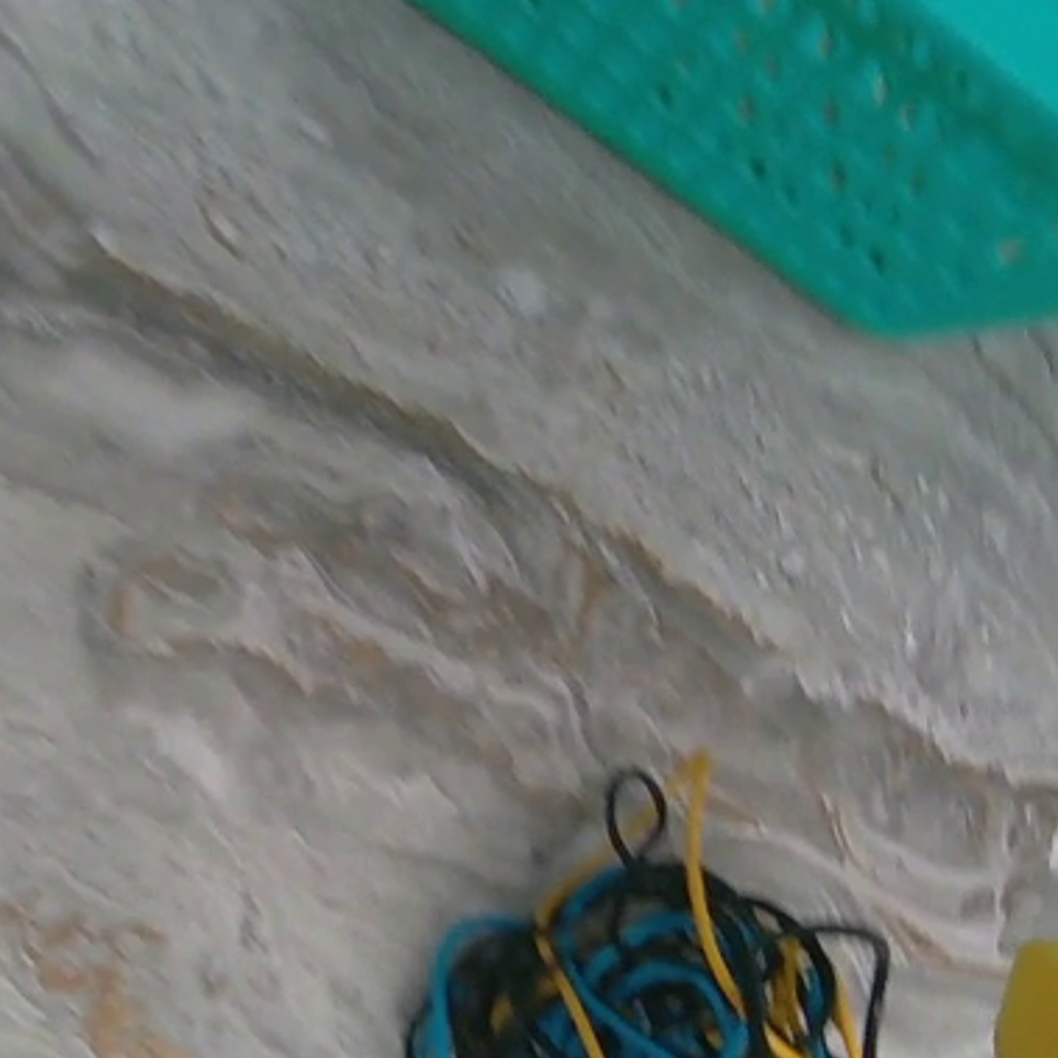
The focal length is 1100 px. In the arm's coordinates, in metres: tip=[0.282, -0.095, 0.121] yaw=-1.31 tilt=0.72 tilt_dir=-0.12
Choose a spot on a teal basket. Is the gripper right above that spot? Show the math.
Teal basket: at (872, 129)
Going straight down, the gripper lands at: (261, 913)
Gap right in the picture: about 0.087 m
Gap up in the picture: about 0.129 m
Picture right, in the arm's axes = (cos(yaw), sin(yaw)) = (cos(-1.31), sin(-1.31)) = (0.258, -0.966)
Picture up, in the arm's axes = (-sin(yaw), cos(yaw)) = (0.966, 0.258)
Move = gap right * picture right + gap up * picture up = 0.087 * (0.258, -0.966) + 0.129 * (0.966, 0.258) = (0.147, -0.051) m
New position = tip + move = (0.282, -0.095) + (0.147, -0.051) = (0.429, -0.146) m
Length of the move = sqrt(0.147^2 + (-0.051)^2) = 0.156 m
Lined up (within 0.02 m)? 0.156 >= 0.02, so no
